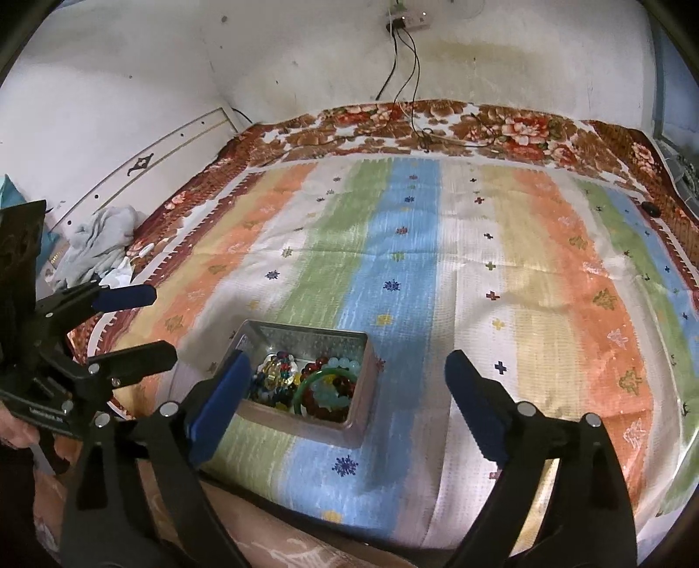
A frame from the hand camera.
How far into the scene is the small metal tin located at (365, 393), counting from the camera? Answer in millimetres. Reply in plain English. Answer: The small metal tin located at (365, 393) is at a depth of 218 mm.
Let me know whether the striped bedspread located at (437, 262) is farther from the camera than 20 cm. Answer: Yep.
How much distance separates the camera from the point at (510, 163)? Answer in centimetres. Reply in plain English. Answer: The point at (510, 163) appears at a camera distance of 58.0 cm.
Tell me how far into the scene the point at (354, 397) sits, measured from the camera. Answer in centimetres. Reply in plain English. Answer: The depth of the point at (354, 397) is 19.4 cm.
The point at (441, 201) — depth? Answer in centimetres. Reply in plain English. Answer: Seen from the camera, the point at (441, 201) lies at a depth of 48.3 cm.
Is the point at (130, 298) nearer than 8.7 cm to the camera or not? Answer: Nope.
